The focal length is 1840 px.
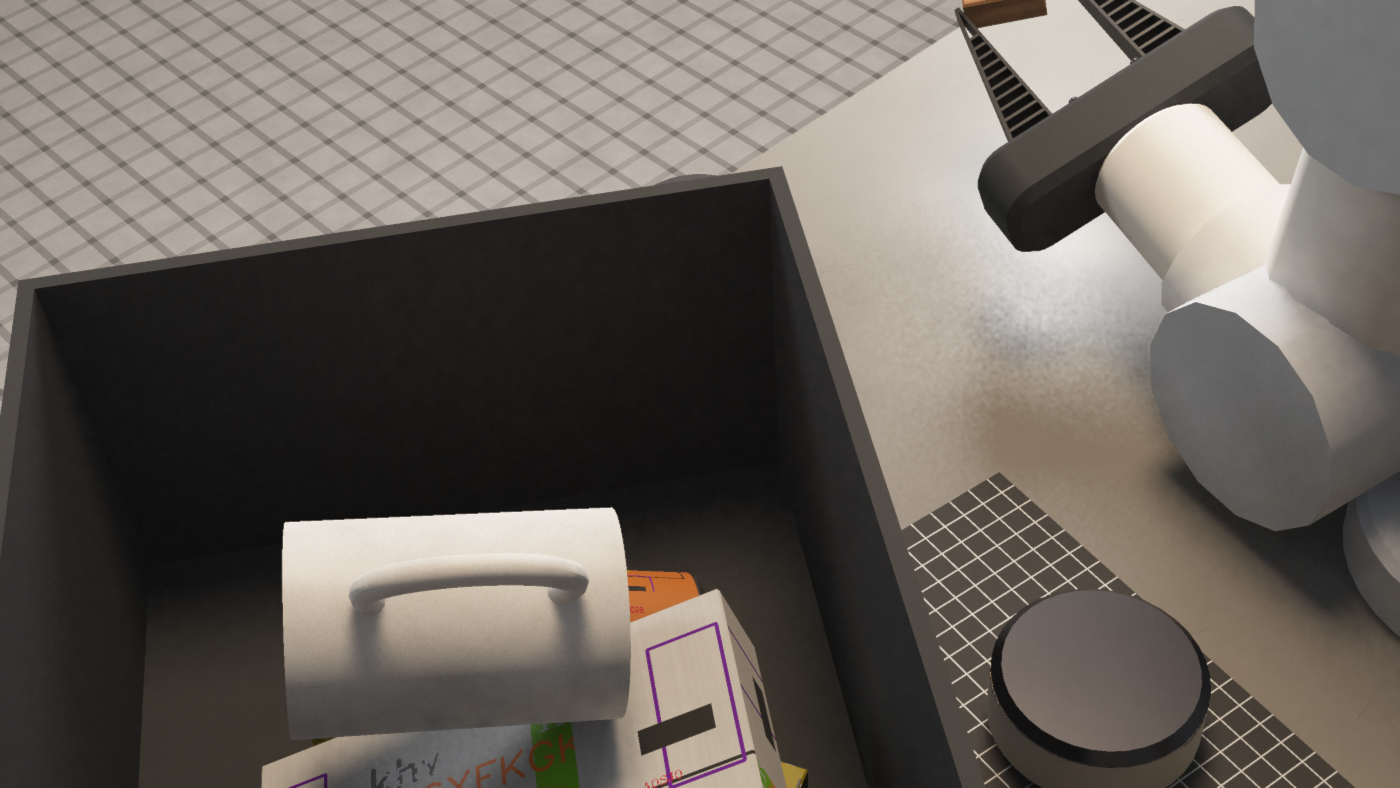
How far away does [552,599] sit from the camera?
603 millimetres

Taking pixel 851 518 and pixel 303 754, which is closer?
pixel 851 518

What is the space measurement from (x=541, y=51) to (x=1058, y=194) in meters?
1.806

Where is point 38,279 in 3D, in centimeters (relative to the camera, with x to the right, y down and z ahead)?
(-25.5, -4.4, 70.9)

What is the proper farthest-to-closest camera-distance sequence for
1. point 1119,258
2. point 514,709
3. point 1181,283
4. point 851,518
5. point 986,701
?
point 1119,258 → point 1181,283 → point 986,701 → point 851,518 → point 514,709

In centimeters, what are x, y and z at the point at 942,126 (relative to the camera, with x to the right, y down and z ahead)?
(13.5, -14.9, 102.2)

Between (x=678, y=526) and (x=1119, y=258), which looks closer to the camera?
(x=678, y=526)

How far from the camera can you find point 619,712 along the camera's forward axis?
0.625 meters

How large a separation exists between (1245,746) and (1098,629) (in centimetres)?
7.5

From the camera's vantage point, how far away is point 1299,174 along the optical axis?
73.6 centimetres

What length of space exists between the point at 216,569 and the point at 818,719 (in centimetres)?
27.9

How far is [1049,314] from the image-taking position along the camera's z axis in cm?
91.2

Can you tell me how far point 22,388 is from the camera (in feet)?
2.191

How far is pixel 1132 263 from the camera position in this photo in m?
0.935

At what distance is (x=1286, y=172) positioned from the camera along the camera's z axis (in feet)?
3.212

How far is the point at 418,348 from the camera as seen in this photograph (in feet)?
2.494

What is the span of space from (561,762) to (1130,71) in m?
0.426
